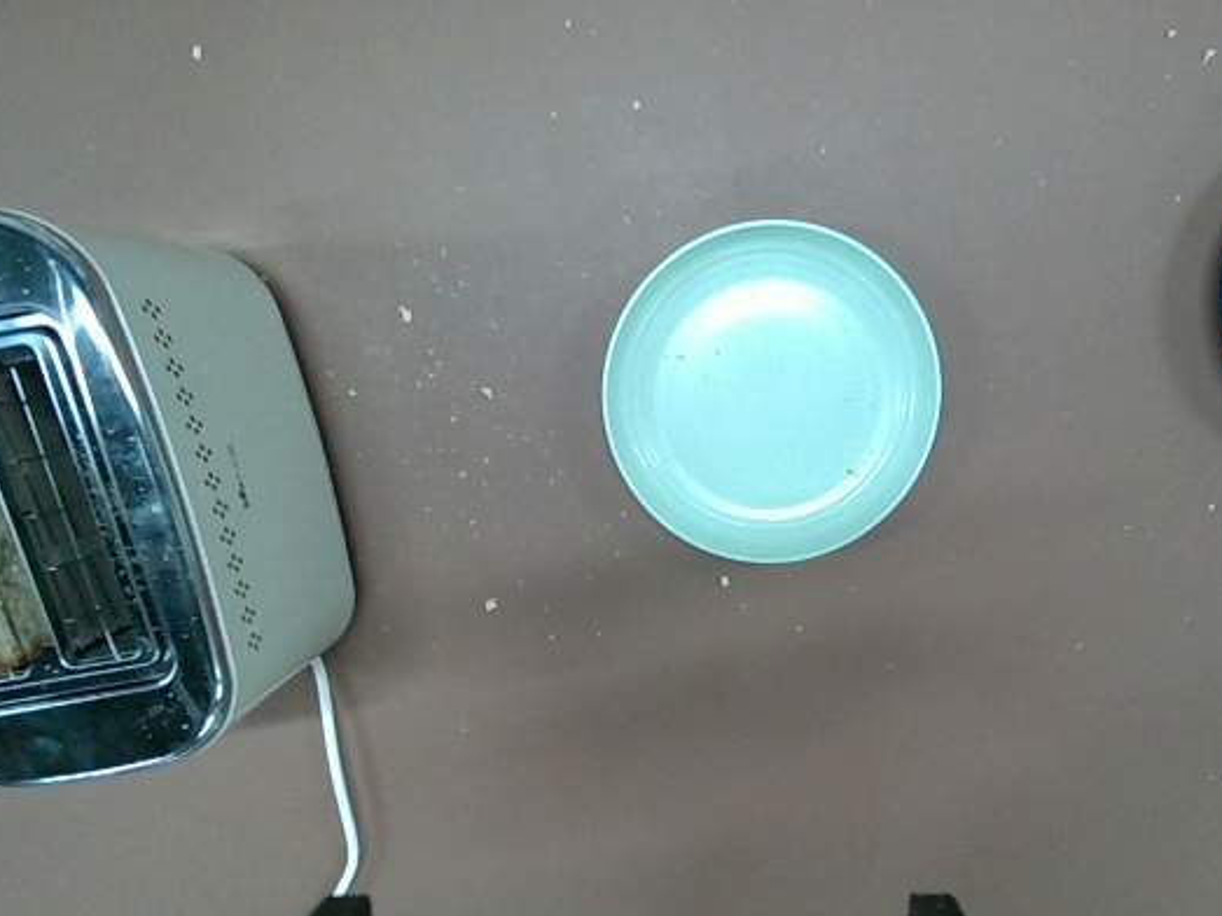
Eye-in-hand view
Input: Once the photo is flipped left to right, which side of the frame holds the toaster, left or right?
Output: Right.
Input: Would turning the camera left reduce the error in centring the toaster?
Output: Yes.
